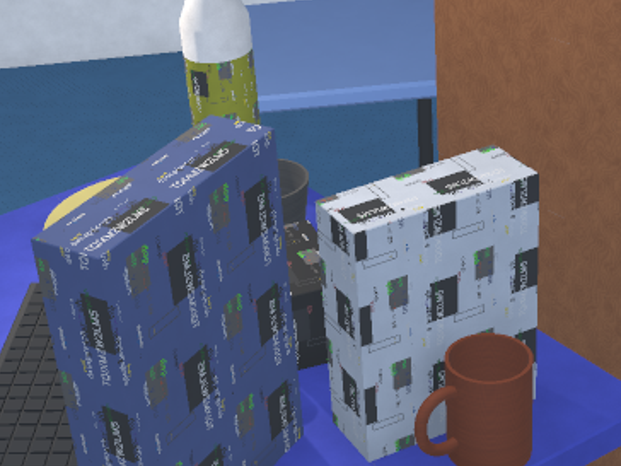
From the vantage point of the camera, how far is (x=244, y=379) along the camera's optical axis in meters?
1.034

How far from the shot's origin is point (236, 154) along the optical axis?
959mm

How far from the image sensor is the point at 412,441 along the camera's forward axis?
1.111 meters

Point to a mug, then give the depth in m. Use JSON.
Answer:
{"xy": [483, 408], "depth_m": 1.044}

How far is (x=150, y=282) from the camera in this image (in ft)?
2.963

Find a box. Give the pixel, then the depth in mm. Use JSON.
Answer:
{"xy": [174, 340], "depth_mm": 942}

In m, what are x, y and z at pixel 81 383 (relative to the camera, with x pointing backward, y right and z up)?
(-0.923, -0.158, -0.103)

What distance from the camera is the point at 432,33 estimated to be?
233.1 cm

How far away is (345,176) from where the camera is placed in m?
2.891

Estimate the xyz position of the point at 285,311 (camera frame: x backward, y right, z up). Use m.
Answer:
(-1.064, -0.019, -0.061)

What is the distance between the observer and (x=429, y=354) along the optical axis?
1.077m

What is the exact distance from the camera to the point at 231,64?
57.25 inches
